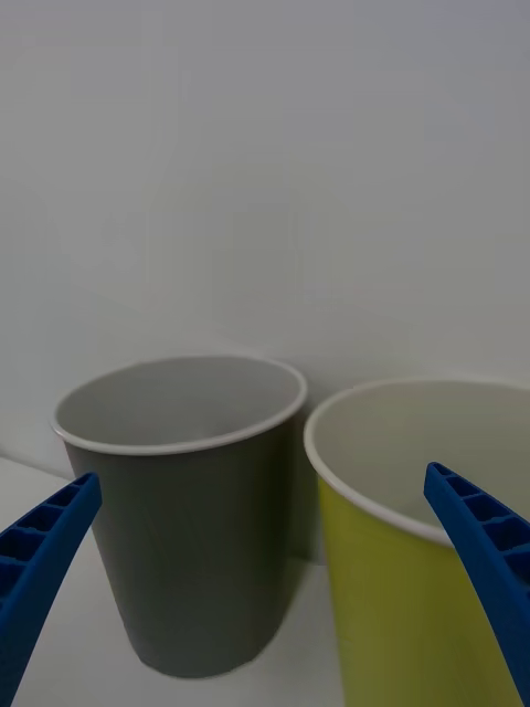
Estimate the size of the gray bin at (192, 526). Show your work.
Physical size ≈ 28.0 cm
Opposite edges: (163, 360), (265, 644)
Apparent size = √((265 - 163)² + (644 - 360)²) = 302 px
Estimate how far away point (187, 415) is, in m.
0.457
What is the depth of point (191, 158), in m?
0.400
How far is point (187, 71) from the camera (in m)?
0.379
